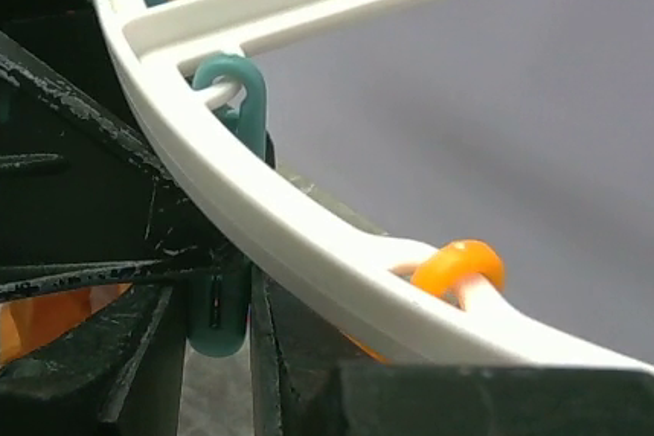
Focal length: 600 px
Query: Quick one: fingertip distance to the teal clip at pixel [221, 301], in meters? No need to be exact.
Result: 0.04 m
